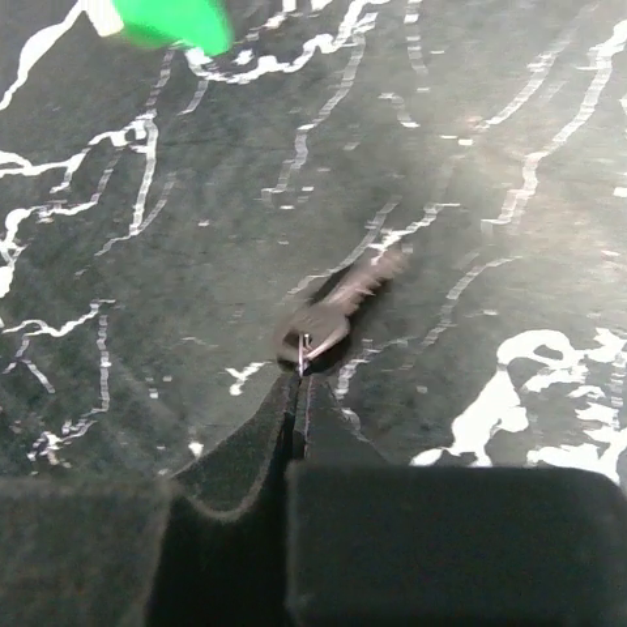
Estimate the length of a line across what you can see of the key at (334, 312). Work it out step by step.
True size ≈ 5.5 cm
Edge pixels: (278, 356), (407, 256)
Size in the image = √((407 - 278)² + (356 - 256)²) = 163 px
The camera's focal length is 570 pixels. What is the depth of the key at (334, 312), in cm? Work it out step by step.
Distance = focal length × true size / size in the image = 570 × 5.5 / 163 = 19.2 cm
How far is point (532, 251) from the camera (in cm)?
17.3
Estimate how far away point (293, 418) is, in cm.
10.8
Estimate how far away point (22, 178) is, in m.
0.202
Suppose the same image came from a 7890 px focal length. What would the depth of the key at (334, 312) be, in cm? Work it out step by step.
Distance = focal length × true size / size in the image = 7890 × 5.5 / 163 = 266.2 cm
